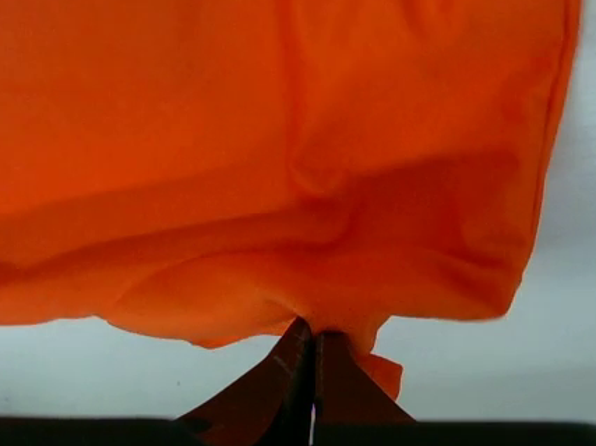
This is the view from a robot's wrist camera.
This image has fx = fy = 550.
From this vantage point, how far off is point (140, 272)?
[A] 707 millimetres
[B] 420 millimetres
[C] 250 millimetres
[C]
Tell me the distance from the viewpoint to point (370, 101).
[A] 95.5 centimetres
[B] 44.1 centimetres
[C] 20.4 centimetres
[C]
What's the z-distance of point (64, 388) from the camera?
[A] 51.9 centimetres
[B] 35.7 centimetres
[B]
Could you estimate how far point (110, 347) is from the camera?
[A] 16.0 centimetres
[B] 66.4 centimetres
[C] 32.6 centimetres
[C]
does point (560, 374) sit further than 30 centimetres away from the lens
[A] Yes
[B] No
[B]
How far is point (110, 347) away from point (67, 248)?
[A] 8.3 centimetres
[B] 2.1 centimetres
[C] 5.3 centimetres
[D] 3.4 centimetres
[A]
